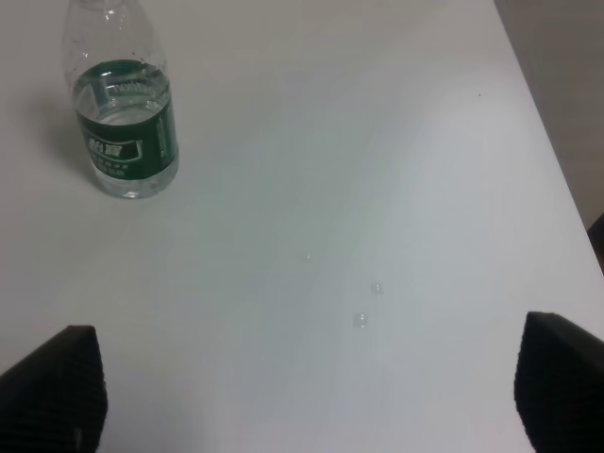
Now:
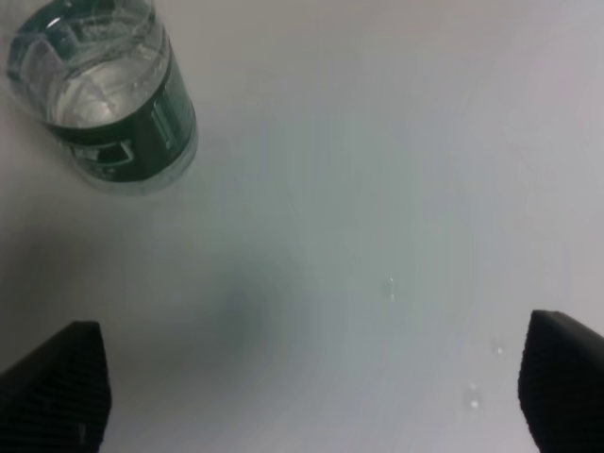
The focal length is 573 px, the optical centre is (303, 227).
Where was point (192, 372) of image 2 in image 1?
[191, 288]
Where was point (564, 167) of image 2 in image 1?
[437, 191]
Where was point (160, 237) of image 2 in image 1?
[175, 213]
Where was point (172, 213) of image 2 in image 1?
[183, 200]
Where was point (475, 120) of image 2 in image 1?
[382, 163]
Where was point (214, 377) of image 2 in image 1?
[205, 292]
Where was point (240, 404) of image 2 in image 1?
[222, 307]
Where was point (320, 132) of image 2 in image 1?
[283, 163]
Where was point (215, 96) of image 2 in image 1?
[216, 139]
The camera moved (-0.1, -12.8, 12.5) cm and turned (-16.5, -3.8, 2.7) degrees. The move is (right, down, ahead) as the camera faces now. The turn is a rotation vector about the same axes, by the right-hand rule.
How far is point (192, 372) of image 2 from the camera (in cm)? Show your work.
In image 1: (191, 288)
Lens distortion: small
Without the rotation = (191, 288) rotated by (16.5, 3.8, -2.7) degrees = (228, 126)
Shift in y = 126 − 372 = -246 px
Pixels from centre = 126 − 227 = -101 px
Depth = (focal length × move down − pixels from centre × move ahead) / shift = (573 × (-12.8) − (-101) × 12.5) / (-246) = (-7334.4 − (-1262.5)) / (-246) = -6071.9 / (-246) = 24.7 cm
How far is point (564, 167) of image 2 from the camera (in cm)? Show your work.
In image 1: (437, 191)
Lens distortion: small
Without the rotation = (437, 191) rotated by (16.5, 3.8, -2.7) degrees = (482, 7)
Shift in y = 7 − 167 = -160 px
Pixels from centre = 7 − 227 = -220 px
Depth = (focal length × move down − pixels from centre × move ahead) / shift = (573 × (-12.8) − (-220) × 12.5) / (-160) = (-7334.4 − (-2750)) / (-160) = -4584.4 / (-160) = 28.7 cm
